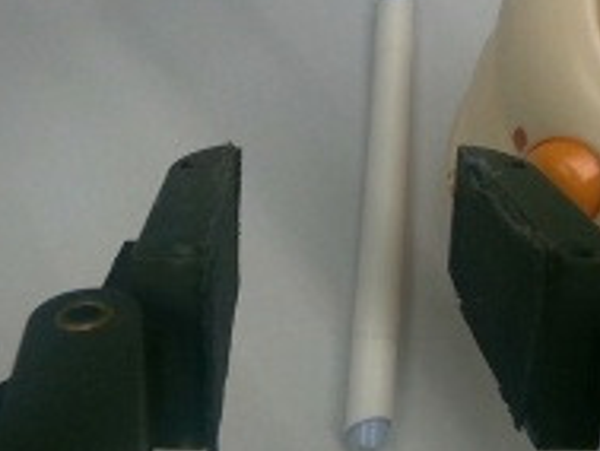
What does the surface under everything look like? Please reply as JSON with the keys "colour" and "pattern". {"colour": "light grey", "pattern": "plain"}
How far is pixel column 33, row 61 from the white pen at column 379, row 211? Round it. Just about 13 cm.
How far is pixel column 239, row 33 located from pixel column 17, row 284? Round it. Just about 11 cm.
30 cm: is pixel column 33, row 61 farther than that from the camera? No
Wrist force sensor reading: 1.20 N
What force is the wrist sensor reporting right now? 1.20 N
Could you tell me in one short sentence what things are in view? A white pen-like stick, part of a cream object with an orange round piece, and two dark gripper jaws are in view.
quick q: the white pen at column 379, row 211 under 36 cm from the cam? Yes
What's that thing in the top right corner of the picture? A cream, rounded object with an orange knob-like part
